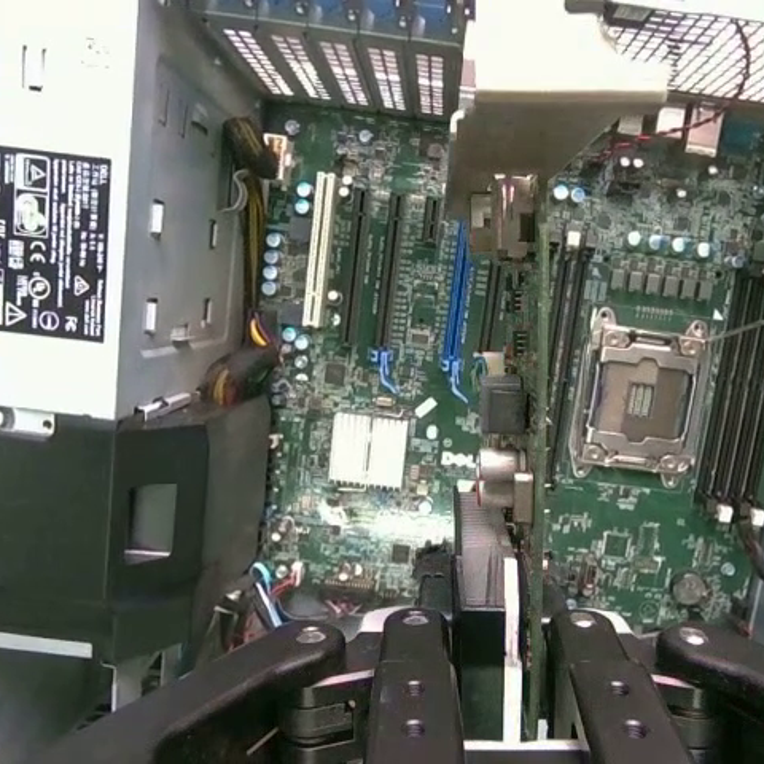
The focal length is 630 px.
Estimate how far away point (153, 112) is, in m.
0.232
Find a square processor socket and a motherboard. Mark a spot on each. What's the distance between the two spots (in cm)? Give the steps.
Square processor socket: pixel (635, 420), depth ≈ 37.6 cm
Motherboard: pixel (678, 266), depth ≈ 36.7 cm
Gap across the image ≈ 9.4 cm
Depth gap = 37.6 − 36.7 = 0.9 cm
Straight-line distance = √(gap across the image² + depth gap²) = √(9.4² + 0.9²) = 9.4 cm
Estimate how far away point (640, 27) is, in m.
0.237
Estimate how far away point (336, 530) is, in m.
0.386
